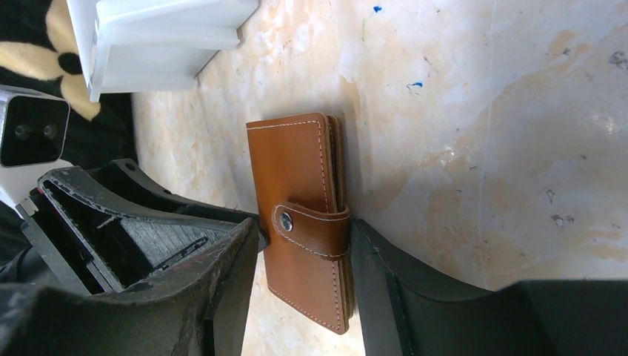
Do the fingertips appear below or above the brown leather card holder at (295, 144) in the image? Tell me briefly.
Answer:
In the image, the fingertips are below the brown leather card holder at (295, 144).
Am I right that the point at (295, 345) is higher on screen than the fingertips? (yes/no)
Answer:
No.
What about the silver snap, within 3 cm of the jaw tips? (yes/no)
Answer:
yes
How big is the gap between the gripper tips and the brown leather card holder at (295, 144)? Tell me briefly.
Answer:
That's about 3.8 cm.
